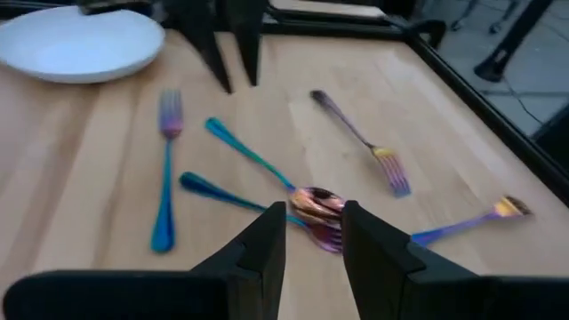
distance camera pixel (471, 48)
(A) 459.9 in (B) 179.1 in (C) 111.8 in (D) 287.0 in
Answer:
C
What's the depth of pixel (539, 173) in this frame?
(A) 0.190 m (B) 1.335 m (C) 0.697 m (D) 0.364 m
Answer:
D
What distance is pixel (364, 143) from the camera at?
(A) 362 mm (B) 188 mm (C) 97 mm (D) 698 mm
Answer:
A
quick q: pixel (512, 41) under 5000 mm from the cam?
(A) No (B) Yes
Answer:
B
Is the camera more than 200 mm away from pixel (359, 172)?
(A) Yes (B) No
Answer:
A
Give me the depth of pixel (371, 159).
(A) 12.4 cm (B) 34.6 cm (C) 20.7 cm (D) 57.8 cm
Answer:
B
